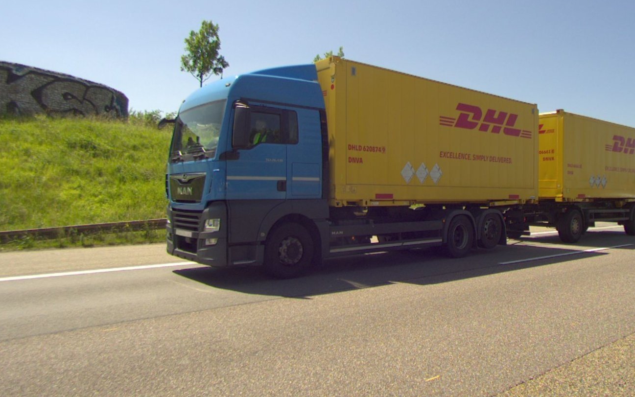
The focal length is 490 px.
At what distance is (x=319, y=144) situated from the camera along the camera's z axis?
29.2ft

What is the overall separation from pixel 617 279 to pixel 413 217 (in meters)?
4.54

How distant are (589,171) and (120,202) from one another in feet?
52.2

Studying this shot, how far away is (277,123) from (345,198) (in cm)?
188

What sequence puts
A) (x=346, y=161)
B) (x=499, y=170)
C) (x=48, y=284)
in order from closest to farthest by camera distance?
(x=48, y=284), (x=346, y=161), (x=499, y=170)

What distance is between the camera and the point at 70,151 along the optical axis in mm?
19686

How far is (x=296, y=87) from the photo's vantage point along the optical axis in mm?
8681

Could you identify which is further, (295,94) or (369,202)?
(369,202)

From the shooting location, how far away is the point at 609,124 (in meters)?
16.1

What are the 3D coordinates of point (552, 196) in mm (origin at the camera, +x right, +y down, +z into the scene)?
(7321, -59, 14734)

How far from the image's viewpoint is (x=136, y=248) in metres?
13.4

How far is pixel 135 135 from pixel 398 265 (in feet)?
52.8

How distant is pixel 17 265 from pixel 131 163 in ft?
33.4

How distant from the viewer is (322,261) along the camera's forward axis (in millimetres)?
9160

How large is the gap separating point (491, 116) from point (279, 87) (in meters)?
6.21

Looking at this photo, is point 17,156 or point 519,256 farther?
point 17,156

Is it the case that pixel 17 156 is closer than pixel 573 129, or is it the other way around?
pixel 573 129

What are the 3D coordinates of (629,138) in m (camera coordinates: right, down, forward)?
(11.46, -2.12, 17.13)

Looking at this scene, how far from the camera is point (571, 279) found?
820 cm

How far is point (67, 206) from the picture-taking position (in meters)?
16.8

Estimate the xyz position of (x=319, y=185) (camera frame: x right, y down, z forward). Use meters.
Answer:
(0.05, -0.22, 8.88)

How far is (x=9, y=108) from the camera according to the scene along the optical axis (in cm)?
2097

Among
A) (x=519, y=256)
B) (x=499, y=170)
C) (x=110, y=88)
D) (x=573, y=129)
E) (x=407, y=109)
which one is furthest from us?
(x=110, y=88)
